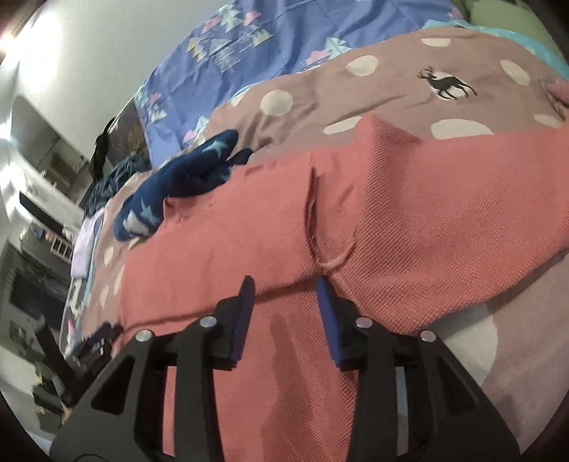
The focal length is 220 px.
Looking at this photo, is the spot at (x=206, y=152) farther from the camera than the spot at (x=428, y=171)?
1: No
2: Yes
2
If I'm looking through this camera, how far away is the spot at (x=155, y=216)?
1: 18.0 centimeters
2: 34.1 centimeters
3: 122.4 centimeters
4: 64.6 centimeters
2
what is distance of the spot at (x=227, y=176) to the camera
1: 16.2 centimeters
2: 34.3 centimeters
2
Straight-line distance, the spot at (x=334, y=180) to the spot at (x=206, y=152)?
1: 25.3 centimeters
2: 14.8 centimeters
1
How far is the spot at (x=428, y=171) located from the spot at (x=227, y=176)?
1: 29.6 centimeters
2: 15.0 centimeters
1
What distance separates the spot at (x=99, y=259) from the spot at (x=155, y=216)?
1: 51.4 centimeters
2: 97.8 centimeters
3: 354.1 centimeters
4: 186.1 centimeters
1
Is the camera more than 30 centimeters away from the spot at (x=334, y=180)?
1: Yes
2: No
2
